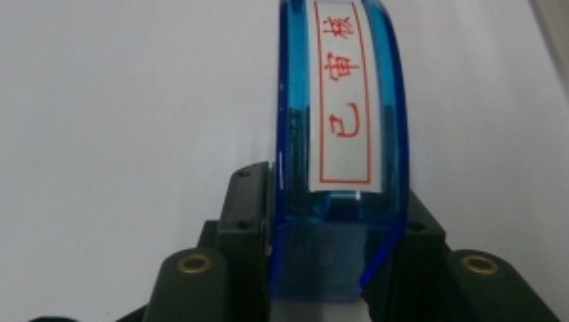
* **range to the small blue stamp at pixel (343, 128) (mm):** 52
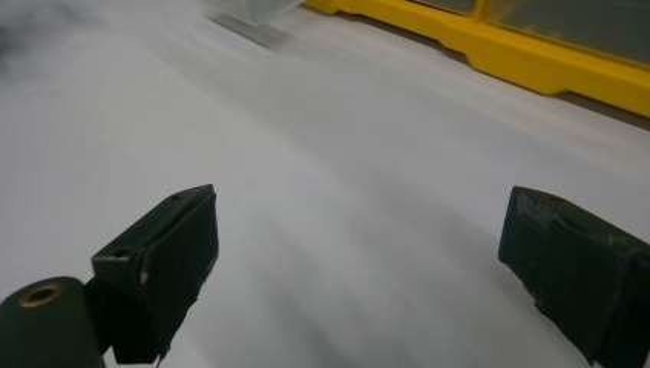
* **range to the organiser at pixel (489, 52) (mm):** 208
